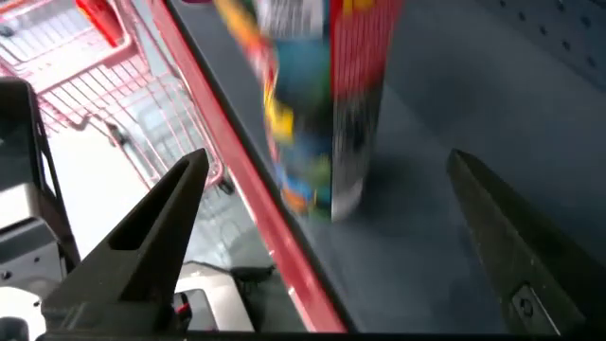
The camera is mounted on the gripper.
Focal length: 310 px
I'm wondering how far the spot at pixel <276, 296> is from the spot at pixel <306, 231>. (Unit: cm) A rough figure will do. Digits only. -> 92
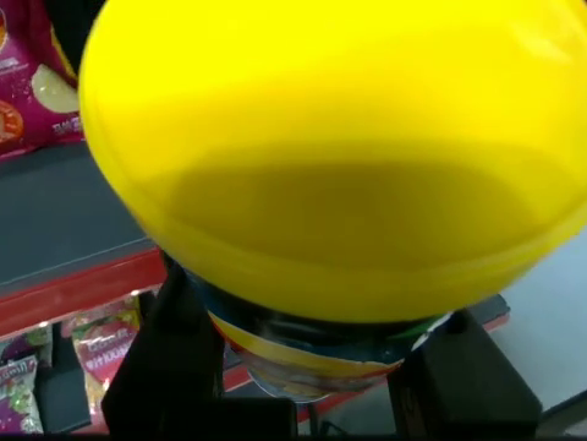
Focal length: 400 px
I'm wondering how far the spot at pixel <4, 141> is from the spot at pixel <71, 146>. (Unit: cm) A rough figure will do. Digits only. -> 6
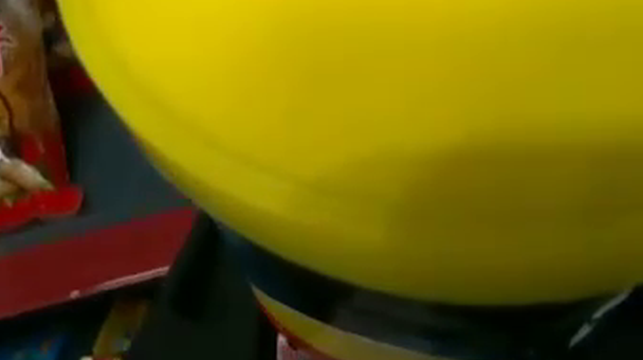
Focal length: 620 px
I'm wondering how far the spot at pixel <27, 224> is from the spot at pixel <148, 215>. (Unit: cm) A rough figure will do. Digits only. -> 9
